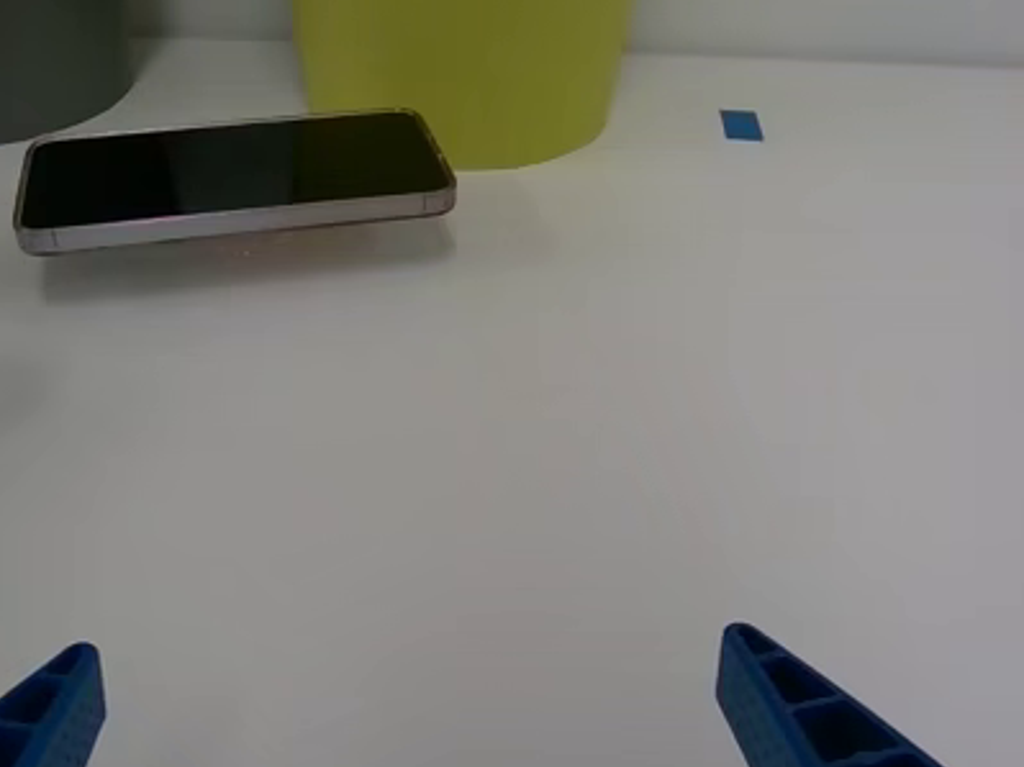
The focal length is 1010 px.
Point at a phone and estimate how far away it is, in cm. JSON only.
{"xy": [62, 196], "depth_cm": 37.2}
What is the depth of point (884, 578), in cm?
27.3
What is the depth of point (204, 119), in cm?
52.7
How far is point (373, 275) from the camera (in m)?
0.399
